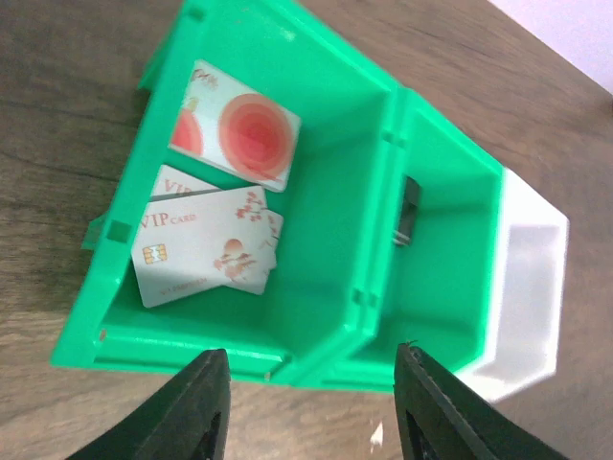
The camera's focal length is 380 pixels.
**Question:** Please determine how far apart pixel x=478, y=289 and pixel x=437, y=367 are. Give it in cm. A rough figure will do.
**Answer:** ~21 centimeters

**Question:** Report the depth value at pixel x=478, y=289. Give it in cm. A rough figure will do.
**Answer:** The depth is 26 centimeters.

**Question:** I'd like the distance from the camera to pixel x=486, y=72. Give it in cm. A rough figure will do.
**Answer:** 43 centimeters from the camera.

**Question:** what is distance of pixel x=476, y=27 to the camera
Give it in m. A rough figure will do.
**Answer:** 0.42 meters.

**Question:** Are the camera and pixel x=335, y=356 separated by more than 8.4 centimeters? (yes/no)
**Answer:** yes

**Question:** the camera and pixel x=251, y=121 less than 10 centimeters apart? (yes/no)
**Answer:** no

